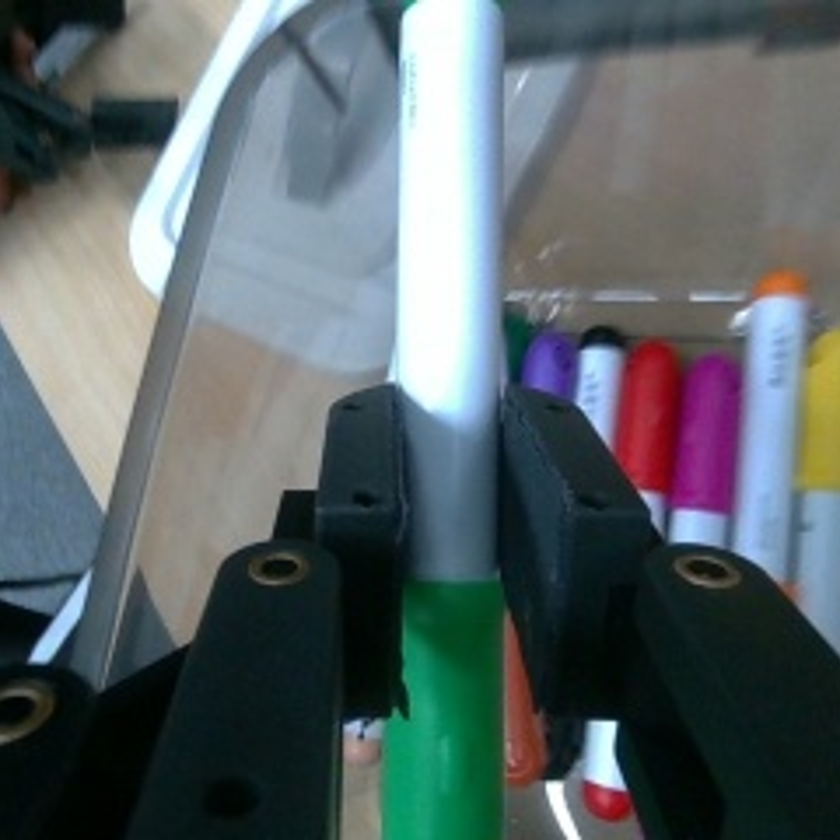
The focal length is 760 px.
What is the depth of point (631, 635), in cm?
7.6
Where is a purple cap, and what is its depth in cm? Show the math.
Location: (712, 386)
Edges: (700, 510), (718, 354)
Size in the image = sqrt((718 - 700)**2 + (510 - 354)**2) = 157 px
Actual size ~ 4.7 cm
Distance = focal length * actual size / size in the image = 760 * 4.7 / 157 = 22.8 cm
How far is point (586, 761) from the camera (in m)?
0.21
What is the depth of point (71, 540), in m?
1.16
